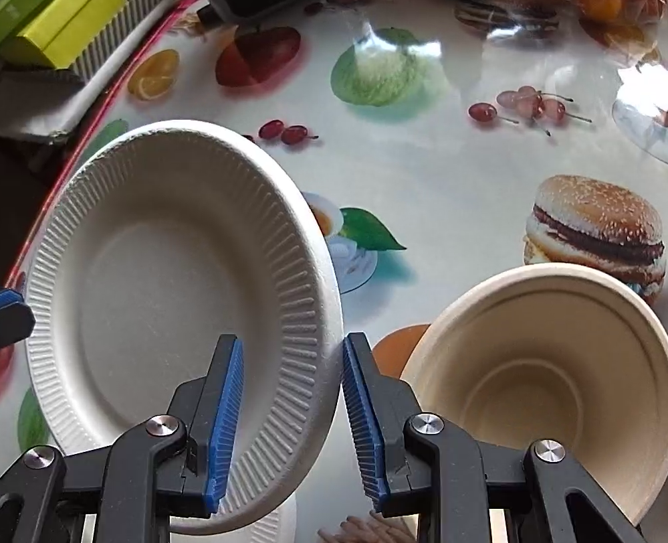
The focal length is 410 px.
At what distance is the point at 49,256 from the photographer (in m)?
0.166

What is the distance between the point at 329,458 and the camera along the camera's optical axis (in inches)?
7.89

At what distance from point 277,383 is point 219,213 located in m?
0.065

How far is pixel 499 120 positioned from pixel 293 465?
23.6cm

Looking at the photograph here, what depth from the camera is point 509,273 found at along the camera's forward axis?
6.13 inches

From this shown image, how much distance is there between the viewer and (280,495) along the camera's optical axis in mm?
116

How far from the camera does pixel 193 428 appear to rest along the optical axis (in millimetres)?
79

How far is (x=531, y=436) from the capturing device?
0.175m

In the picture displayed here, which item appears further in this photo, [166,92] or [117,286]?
[166,92]

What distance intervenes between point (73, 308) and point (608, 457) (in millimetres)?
264

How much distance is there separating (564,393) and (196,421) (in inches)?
6.93

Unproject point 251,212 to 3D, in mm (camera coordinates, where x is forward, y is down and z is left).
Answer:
(140, -20, 29)

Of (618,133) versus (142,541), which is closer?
(142,541)

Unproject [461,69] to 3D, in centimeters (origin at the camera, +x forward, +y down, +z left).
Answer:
(26.6, -14.5, -9.8)

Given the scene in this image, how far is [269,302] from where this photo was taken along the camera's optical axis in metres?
0.139

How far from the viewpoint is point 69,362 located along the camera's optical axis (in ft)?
0.539

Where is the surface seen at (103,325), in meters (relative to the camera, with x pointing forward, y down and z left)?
(0.163, 0.026, 0.102)

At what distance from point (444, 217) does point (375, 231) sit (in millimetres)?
41

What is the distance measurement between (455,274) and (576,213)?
0.278 feet

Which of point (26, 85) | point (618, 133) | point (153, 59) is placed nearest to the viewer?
point (618, 133)

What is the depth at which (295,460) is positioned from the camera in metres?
0.117

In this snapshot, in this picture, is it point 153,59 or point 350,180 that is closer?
point 350,180

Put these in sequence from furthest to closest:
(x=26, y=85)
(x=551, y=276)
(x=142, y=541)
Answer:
(x=26, y=85) > (x=551, y=276) > (x=142, y=541)
